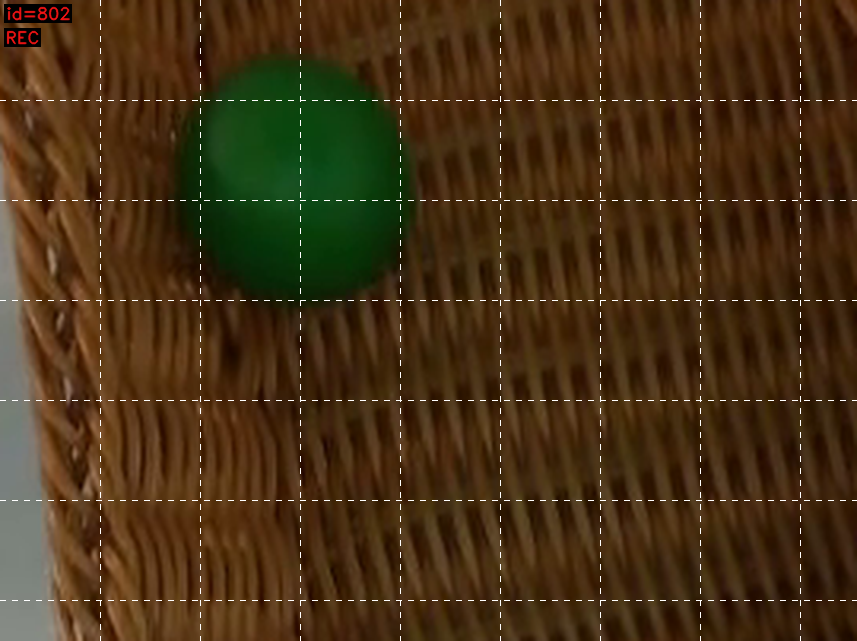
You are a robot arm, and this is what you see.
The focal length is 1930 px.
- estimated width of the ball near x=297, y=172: 4 cm
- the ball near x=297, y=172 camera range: 34 cm
